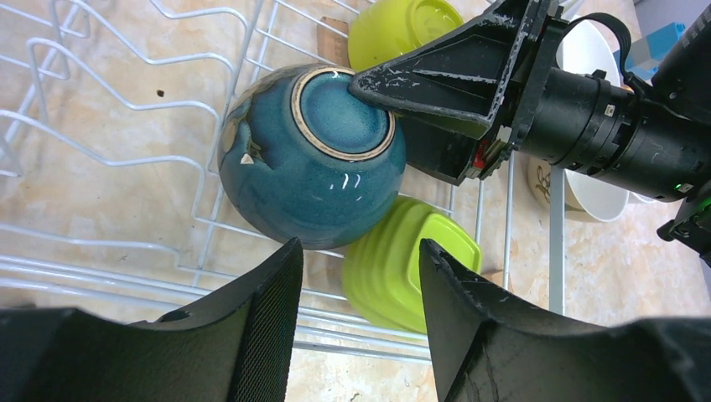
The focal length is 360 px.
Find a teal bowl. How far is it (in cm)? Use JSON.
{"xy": [312, 155], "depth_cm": 18.3}
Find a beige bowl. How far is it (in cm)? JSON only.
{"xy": [596, 200], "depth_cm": 39.3}
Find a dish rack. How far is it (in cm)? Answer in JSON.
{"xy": [334, 330], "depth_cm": 27.8}
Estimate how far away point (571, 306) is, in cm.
41.2
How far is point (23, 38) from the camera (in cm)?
22.2
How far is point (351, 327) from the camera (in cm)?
28.6
